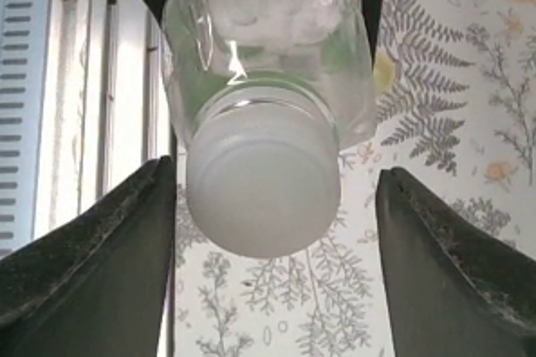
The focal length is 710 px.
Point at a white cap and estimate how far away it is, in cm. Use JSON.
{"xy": [262, 159], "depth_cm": 14.2}
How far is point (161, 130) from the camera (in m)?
0.489
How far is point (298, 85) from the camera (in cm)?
16.4
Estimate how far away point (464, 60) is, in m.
0.511
